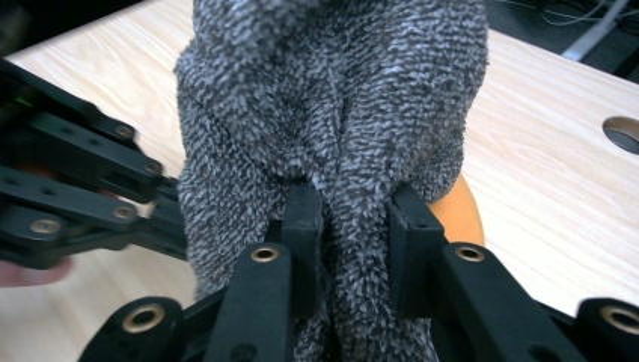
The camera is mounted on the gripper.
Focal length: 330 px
> Estimate the camera's range to the grey fleece @ (x=332, y=97).
1: 56 mm 2: 24 mm 3: 87 mm 4: 36 mm
3: 87 mm
> Range to the surface at (x=244, y=222)?
1: 90 mm 2: 142 mm 3: 224 mm
1: 90 mm
> Is the surface at (x=232, y=153) less than 190 mm away from where the picture was taken?
1: Yes 2: No
1: Yes
> Next: the surface at (x=558, y=291) or the surface at (x=638, y=150), which is closer to the camera?
1: the surface at (x=638, y=150) 2: the surface at (x=558, y=291)
2: the surface at (x=558, y=291)
